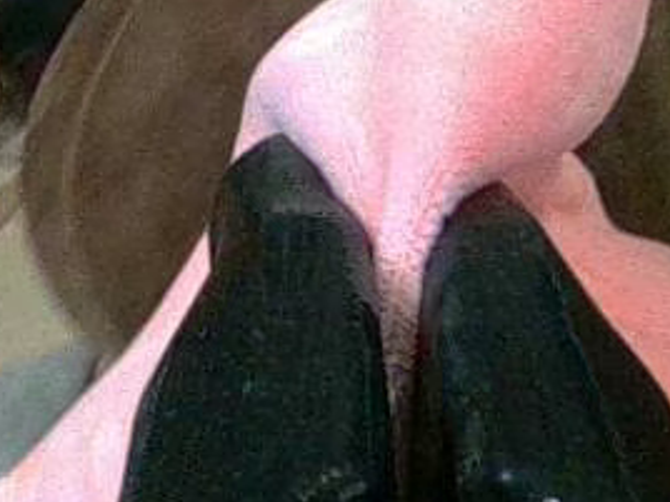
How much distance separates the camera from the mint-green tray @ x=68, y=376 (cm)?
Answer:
I can't tell, because I don't see any mint-green tray.
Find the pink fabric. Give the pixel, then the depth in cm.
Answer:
x=483, y=13, 8.3cm
